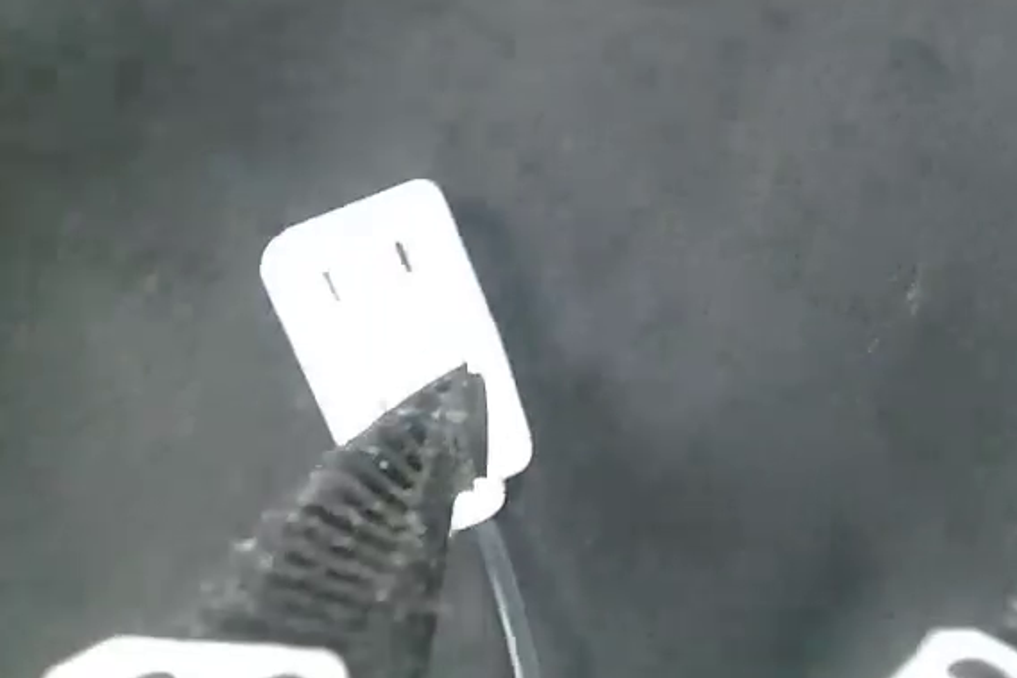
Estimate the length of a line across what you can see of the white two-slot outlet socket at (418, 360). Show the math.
Physical size ≈ 3.5 cm
Edge pixels: (317, 401), (499, 329)
Size in the image = √((499 - 317)² + (401 - 329)²) = 196 px
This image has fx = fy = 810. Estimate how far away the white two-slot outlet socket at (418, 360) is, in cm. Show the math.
Depth = focal length · physical size / size in the image = 810 · 3.5 / 196 = 14.5 cm
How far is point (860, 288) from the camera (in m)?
0.16
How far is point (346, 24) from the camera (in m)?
0.14
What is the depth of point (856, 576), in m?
0.17
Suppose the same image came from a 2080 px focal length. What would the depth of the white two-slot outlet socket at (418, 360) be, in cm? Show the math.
Depth = focal length · physical size / size in the image = 2080 · 3.5 / 196 = 37.1 cm
